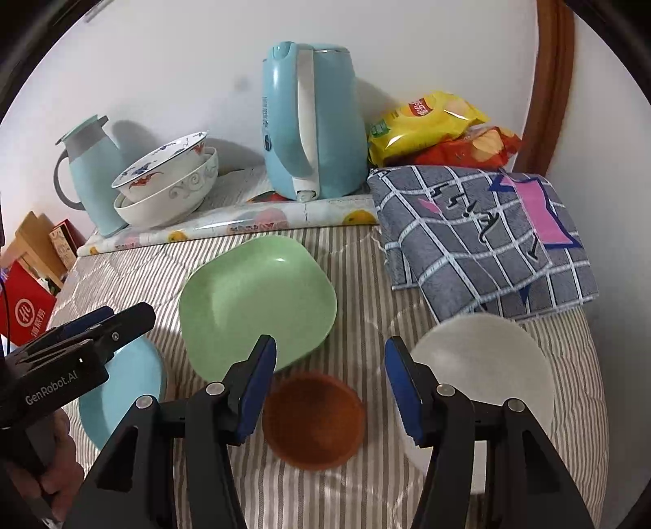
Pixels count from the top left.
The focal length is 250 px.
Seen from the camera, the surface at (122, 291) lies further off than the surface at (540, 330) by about 7.6 cm.
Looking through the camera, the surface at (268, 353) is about 10.2 cm away.
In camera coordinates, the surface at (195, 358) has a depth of 18.3 cm.
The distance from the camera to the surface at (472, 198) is 22.7 cm.
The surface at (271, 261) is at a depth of 26.4 cm.
